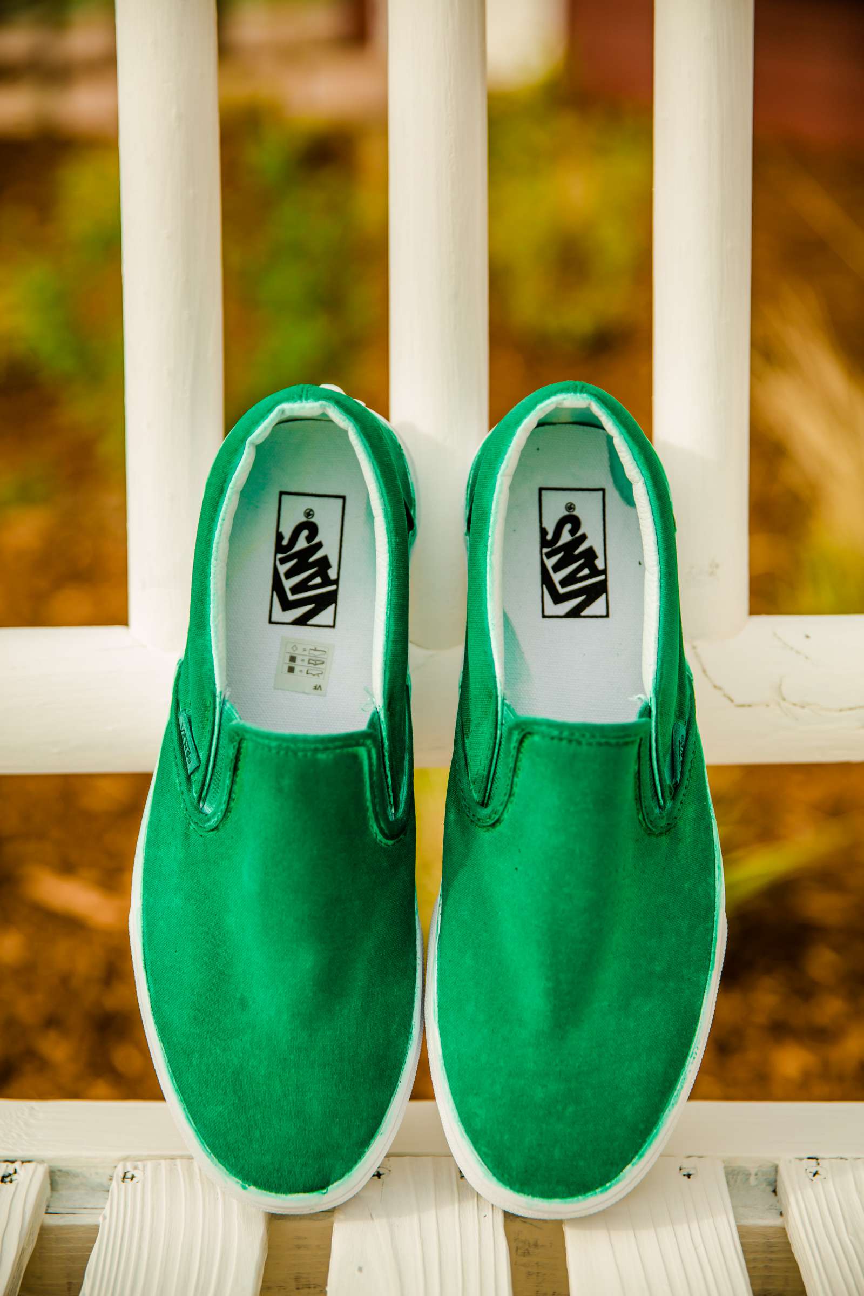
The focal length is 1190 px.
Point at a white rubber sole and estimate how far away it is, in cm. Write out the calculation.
Position in the image: (188, 1126)
Opposite edges: (130, 909), (359, 1189)
Apparent size = sqrt((359 - 130)^2 + (1189 - 909)^2) = 362 px
Actual size: about 11.5 cm
Depth = focal length * actual size / apparent size = 1190 * 11.5 / 362 = 37.8 cm
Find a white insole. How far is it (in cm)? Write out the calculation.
Position in the image: (301, 585)
Opposite edges: (298, 733), (306, 419)
Apparent size = sqrt((306 - 298)^2 + (733 - 419)^2) = 314 px
Actual size: about 12.0 cm
Depth = focal length * actual size / apparent size = 1190 * 12.0 / 314 = 45.5 cm
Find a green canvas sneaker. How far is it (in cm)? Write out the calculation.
Position in the image: (569, 823)
Opposite edges: (562, 1212), (575, 383)
Apparent size = sqrt((575 - 562)^2 + (1212 - 383)^2) = 829 px
Actual size: about 27.9 cm
Depth = focal length * actual size / apparent size = 1190 * 27.9 / 829 = 40.0 cm
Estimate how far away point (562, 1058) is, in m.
0.381
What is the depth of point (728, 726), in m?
0.473
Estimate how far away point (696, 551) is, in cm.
47.0
